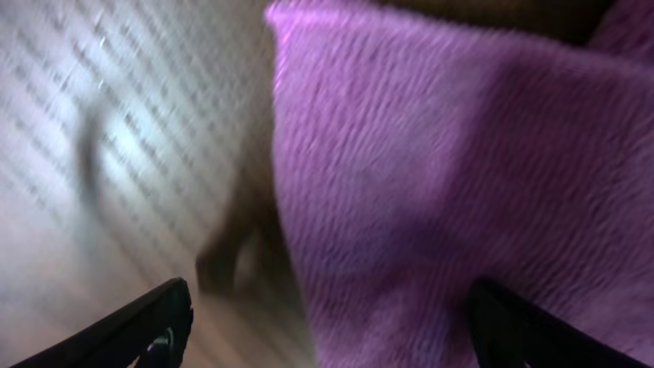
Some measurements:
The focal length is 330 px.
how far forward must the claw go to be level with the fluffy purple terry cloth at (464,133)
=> 5 mm
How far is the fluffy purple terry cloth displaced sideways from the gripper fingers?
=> right: 34 mm
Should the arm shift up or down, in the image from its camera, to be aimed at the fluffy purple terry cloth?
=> up
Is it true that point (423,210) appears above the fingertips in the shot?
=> yes
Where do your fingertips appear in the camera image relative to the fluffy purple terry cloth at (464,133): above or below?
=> below
